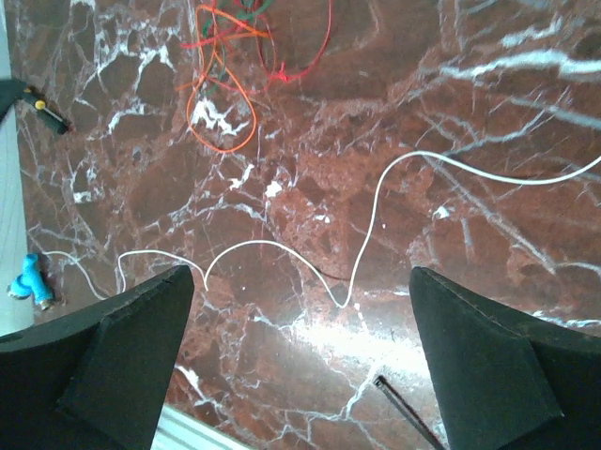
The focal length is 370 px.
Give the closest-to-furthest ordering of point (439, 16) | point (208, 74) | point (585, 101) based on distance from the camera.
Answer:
point (585, 101)
point (439, 16)
point (208, 74)

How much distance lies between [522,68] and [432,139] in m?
0.078

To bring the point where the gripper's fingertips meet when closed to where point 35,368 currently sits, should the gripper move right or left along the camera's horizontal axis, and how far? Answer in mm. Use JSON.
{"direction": "left", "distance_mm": 41}

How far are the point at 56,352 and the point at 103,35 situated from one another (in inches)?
22.57

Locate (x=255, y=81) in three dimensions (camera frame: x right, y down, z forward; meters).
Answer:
(-0.049, -0.155, 0.387)

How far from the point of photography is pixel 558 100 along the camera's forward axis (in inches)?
10.11

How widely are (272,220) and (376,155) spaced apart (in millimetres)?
132

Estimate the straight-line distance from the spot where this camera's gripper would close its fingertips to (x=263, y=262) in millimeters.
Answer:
265

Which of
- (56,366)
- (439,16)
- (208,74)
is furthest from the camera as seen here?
(208,74)

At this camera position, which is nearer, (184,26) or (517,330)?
(517,330)

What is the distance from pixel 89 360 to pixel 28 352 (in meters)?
0.019

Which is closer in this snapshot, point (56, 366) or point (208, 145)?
point (56, 366)

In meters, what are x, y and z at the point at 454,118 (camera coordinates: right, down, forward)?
(0.122, -0.087, 0.293)

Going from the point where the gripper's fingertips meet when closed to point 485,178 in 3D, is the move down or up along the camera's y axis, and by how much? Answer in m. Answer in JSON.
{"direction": "up", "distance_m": 0.057}

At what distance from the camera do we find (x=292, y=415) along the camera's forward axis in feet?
1.361

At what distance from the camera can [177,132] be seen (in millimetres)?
454

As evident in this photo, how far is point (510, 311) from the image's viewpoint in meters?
0.092

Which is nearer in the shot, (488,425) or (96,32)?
(488,425)

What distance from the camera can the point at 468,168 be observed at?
0.958 ft

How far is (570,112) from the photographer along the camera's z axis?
254 millimetres

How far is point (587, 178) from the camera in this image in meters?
0.254

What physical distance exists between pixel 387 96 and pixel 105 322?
29.5 centimetres

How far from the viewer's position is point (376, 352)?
352mm

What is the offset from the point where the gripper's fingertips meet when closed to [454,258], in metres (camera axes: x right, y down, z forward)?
(0.132, 0.007, 0.157)

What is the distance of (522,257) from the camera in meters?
0.280

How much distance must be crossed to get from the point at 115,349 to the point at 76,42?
2.020ft

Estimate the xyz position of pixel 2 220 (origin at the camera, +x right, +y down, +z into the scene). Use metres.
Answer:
(-0.587, -0.014, 0.711)
